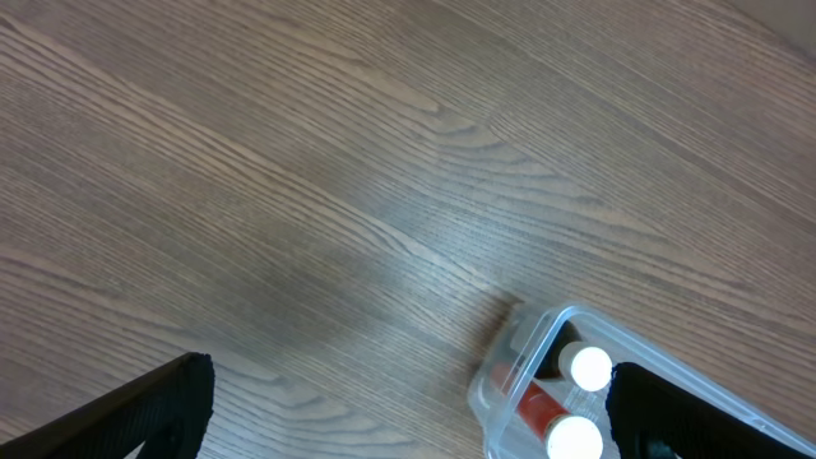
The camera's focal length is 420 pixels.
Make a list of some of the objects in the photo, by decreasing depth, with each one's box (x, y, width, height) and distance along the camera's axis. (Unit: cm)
dark bottle with white cap: [511, 321, 101, 70]; 28.4 cm
red bottle with white cap: [491, 365, 112, 94]; 24.9 cm

